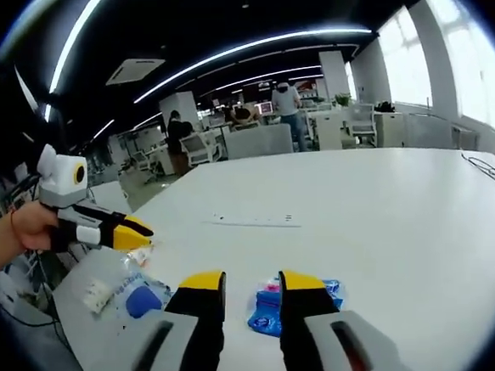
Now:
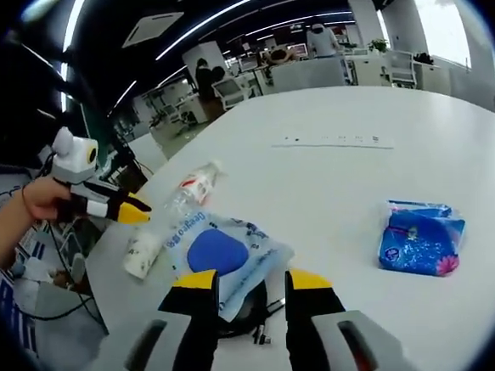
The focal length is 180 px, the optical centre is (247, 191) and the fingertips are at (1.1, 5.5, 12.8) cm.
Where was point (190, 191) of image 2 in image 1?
[133, 255]
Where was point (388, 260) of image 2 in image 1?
[256, 326]
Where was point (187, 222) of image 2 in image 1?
[129, 278]
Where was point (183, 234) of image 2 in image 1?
[126, 286]
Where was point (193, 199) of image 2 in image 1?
[135, 261]
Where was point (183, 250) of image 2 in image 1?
[125, 298]
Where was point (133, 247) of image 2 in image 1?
[90, 289]
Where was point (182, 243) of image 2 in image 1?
[125, 293]
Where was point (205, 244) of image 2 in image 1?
[138, 296]
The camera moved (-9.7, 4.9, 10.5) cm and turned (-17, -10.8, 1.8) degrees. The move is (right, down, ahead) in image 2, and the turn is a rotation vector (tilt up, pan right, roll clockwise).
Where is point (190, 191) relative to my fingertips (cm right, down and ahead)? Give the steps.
In image 1: (133, 255)
Lens distortion: too large to triangulate
Estimated depth ~ 33.6 cm
Right of the camera ~ -11.0 cm
Down from the camera ~ 0.0 cm
Offset = (right, down, depth) - fingertips = (-11.0, 0.0, 33.6) - (1.1, 5.5, 12.8) = (-12.1, -5.5, 20.8) cm
Between the fingers? no
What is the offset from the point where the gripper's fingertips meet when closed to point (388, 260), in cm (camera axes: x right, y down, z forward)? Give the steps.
In image 1: (256, 326)
Lens distortion: too large to triangulate
Estimated depth ~ 14.4 cm
Right of the camera ~ 15.9 cm
Down from the camera ~ 7.7 cm
Offset = (right, down, depth) - fingertips = (15.9, 7.7, 14.4) - (1.1, 5.5, 12.8) = (14.8, 2.2, 1.6) cm
Between the fingers? no
